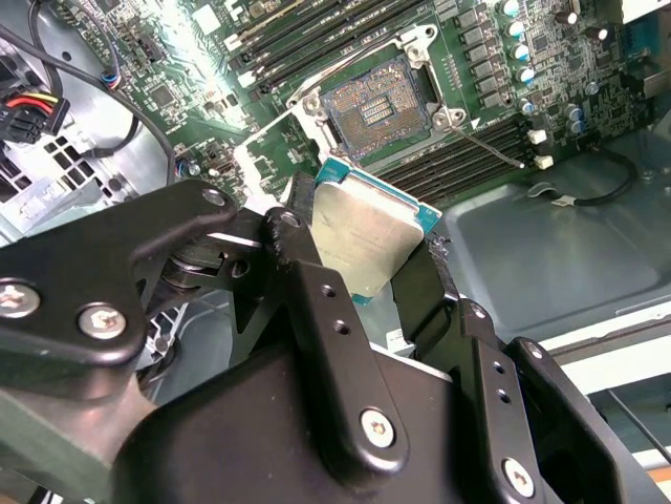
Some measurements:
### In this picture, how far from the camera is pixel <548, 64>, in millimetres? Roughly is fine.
256 mm

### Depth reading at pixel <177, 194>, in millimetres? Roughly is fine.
99 mm

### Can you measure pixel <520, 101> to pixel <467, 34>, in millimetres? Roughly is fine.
58 mm

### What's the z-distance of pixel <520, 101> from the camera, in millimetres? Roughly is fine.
268 mm

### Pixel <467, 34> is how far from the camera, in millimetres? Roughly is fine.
244 mm

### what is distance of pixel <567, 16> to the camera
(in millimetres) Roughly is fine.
235 mm

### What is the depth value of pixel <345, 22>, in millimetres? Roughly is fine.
242 mm

